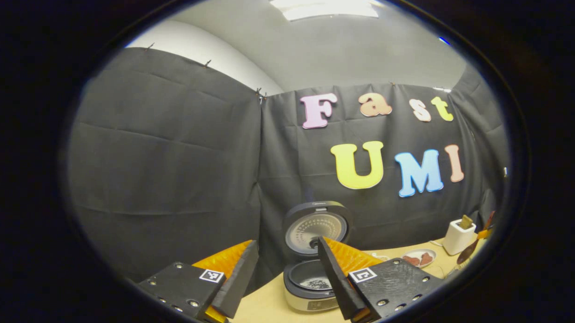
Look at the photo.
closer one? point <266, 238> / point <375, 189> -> point <375, 189>
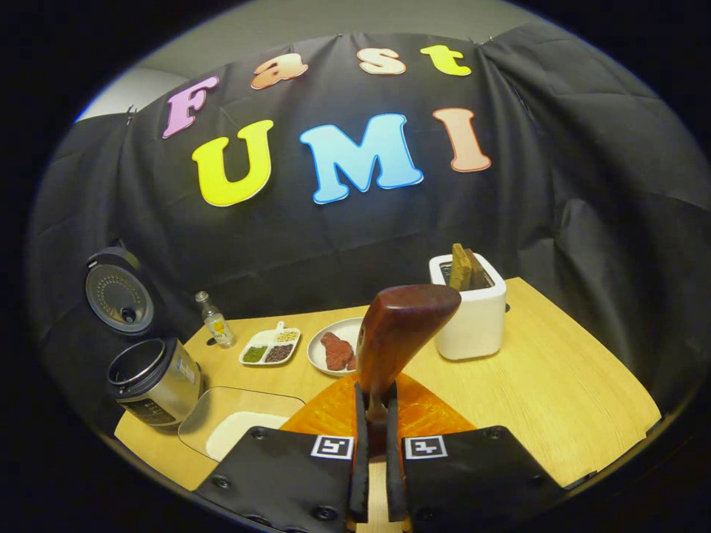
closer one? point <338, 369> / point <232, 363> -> point <338, 369>
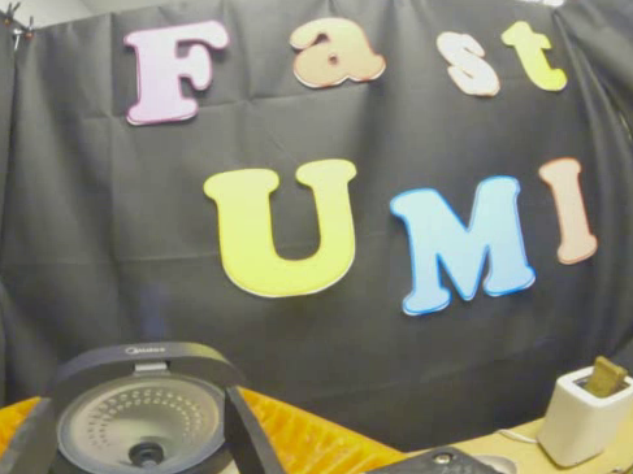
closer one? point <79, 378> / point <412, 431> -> point <79, 378>
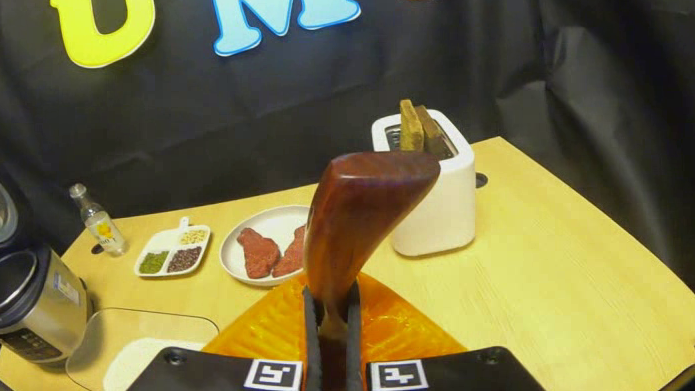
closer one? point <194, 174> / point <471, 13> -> point <471, 13>
